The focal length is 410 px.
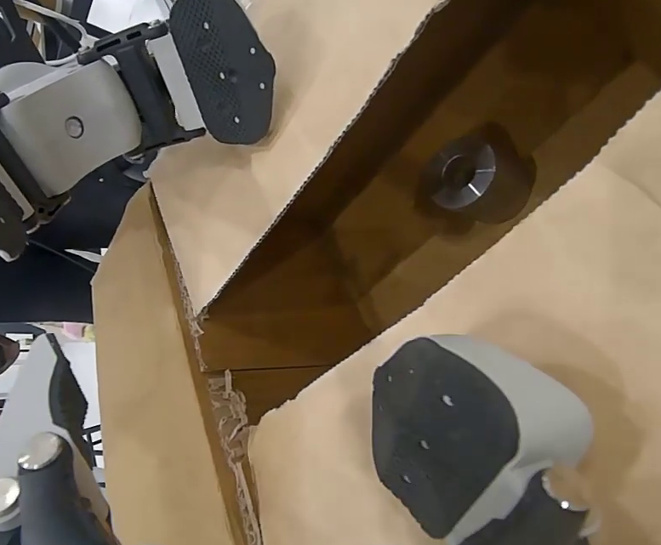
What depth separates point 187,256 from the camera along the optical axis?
0.230 metres

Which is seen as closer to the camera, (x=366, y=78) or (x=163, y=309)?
(x=366, y=78)

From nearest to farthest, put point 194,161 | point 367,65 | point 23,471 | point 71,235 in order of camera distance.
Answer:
1. point 23,471
2. point 367,65
3. point 194,161
4. point 71,235

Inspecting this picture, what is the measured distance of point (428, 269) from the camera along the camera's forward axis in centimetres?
28.9

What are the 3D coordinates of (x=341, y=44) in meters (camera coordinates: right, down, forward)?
(0.004, -0.082, 0.154)

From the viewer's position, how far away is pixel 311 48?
165 millimetres

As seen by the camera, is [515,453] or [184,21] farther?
[184,21]

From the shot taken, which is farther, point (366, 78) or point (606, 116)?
point (606, 116)

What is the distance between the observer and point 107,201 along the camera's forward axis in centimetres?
75.5

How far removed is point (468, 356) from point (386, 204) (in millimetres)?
239

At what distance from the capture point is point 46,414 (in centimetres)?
7.7

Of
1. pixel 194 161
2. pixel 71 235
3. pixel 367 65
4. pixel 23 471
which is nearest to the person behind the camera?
pixel 23 471

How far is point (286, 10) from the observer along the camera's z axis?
0.572ft

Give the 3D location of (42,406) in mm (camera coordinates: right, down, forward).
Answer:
(-61, 29, 79)

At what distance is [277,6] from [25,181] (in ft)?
0.429

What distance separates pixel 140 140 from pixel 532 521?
20.4cm

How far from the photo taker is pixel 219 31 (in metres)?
0.159

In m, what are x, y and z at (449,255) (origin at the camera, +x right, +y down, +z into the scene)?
(0.077, -0.008, 0.279)

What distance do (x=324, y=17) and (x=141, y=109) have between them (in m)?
0.092

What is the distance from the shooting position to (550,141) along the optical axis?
0.246 metres

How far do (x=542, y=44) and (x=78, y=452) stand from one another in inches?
11.55

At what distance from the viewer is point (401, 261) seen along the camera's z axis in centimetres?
30.2

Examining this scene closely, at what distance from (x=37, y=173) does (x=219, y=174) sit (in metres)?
0.082
